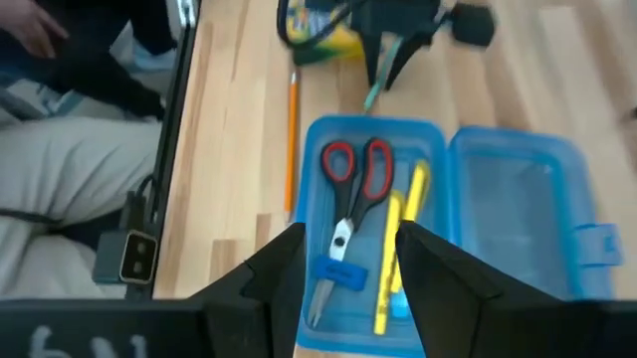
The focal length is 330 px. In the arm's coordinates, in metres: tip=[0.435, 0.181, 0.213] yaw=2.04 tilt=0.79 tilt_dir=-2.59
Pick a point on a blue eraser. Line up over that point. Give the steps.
Blue eraser: pixel (336, 273)
Where the gripper would land: (352, 297)
Gap right in the picture ≈ -0.013 m
Gap up in the picture ≈ 0.020 m
Picture right, in the arm's axes = (cos(yaw), sin(yaw)) = (cos(2.04), sin(2.04)) = (-0.452, 0.892)
Picture up, in the arm's axes = (-sin(yaw), cos(yaw)) = (-0.892, -0.452)
Move = gap right × picture right + gap up × picture up = -0.013 × (-0.452, 0.892) + 0.020 × (-0.892, -0.452) = (-0.012, -0.021) m
Goal = tip + move = (0.435, 0.181) + (-0.012, -0.021) = (0.423, 0.160) m
Length of the move = √((-0.012)² + (-0.021)²) = 0.024 m
Already lined up (within 0.02 m)? 0.024 ≥ 0.02, so no
